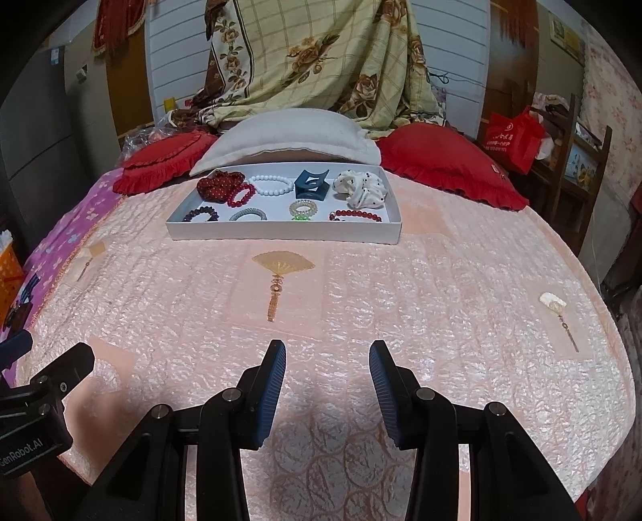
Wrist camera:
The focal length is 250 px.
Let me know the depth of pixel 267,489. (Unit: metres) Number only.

0.129

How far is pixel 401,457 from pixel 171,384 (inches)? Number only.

8.0

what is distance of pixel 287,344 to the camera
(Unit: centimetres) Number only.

21.5

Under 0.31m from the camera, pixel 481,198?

No.

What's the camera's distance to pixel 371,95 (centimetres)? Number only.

77.5

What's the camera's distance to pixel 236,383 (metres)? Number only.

0.188

